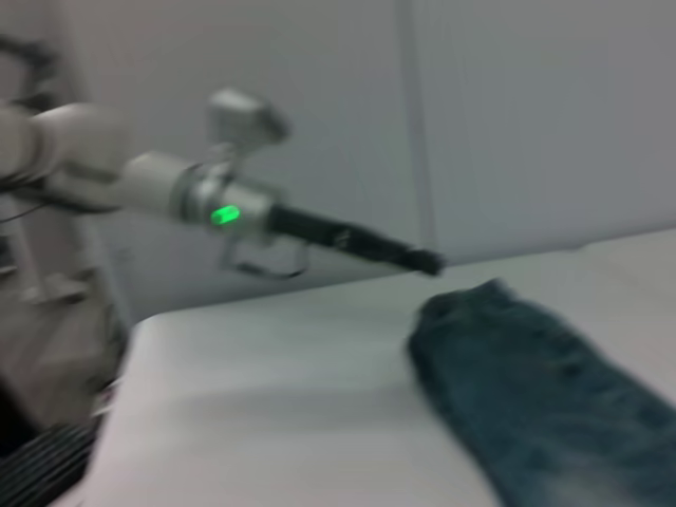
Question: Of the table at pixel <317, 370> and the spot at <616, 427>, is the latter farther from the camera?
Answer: No.

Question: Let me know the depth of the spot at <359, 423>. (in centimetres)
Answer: ~51.4 centimetres.

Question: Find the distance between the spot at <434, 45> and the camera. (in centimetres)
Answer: ~72.3 centimetres.

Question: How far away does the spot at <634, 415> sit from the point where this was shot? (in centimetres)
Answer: ~46.7 centimetres.

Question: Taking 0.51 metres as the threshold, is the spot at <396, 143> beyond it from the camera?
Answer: Yes.

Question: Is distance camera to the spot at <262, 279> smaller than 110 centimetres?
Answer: Yes.

